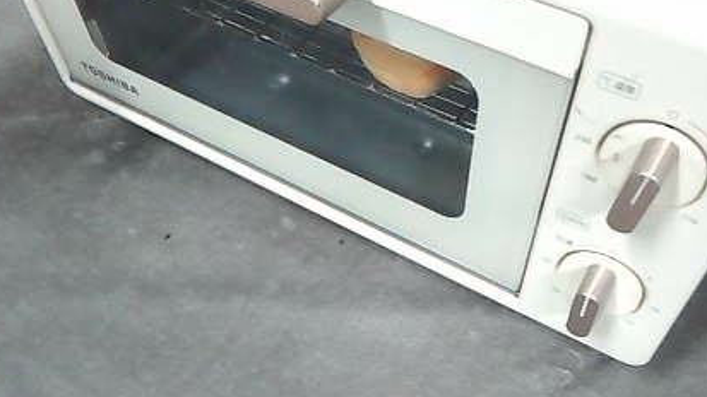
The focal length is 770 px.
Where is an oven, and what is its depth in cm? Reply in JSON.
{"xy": [505, 88], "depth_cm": 27.3}
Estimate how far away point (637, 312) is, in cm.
32.6
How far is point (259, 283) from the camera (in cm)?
42.5
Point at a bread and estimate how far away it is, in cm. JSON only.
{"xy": [406, 69], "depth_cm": 33.4}
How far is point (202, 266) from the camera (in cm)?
43.3
